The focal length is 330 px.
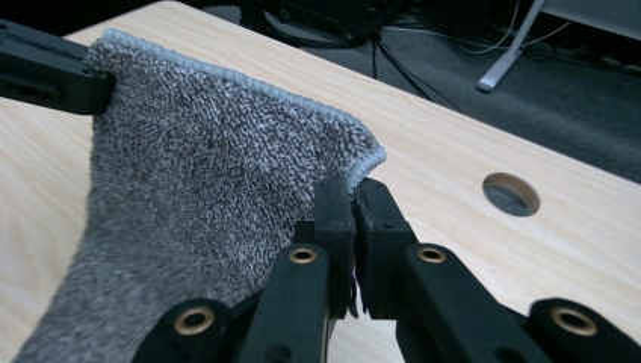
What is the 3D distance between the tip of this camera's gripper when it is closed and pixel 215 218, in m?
0.047

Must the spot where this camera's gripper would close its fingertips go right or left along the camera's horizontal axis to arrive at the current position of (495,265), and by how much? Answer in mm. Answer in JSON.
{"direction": "right", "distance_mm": 124}

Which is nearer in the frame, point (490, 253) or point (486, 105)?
point (490, 253)

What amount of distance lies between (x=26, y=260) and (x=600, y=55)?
237.0 cm

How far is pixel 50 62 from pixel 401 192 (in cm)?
24.5

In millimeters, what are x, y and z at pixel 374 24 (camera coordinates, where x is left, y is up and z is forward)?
(-272, 785, 1646)

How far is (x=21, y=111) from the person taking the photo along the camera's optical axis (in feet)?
1.076

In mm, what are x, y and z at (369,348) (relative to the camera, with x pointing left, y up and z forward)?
(-31, -105, 206)

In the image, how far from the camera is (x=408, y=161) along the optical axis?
0.313 m

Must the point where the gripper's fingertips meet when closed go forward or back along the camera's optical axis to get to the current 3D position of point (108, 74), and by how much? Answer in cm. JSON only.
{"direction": "forward", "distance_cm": 2.5}

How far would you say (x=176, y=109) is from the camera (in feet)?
0.383

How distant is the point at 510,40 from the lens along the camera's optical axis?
5.914 feet

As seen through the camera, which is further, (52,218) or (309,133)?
(52,218)

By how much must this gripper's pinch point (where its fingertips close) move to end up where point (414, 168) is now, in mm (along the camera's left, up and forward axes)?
(-80, 18, 194)

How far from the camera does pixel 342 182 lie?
0.089 meters

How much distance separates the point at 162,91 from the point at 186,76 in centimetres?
1.2

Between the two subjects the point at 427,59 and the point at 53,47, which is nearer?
the point at 53,47

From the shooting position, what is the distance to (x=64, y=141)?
30.4 cm

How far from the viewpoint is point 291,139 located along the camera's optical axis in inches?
3.88

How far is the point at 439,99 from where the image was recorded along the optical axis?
1444 millimetres

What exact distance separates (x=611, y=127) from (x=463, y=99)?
2.047 feet

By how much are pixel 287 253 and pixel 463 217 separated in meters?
0.246

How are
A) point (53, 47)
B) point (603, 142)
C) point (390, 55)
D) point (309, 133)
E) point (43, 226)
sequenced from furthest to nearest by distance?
point (390, 55), point (603, 142), point (43, 226), point (53, 47), point (309, 133)

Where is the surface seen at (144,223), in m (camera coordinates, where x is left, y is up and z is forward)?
(0.077, -0.018, 0.144)

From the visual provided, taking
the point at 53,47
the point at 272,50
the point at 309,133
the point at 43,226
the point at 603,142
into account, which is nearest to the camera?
the point at 309,133

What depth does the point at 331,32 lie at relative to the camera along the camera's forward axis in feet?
5.599

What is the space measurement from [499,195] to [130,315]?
0.296m
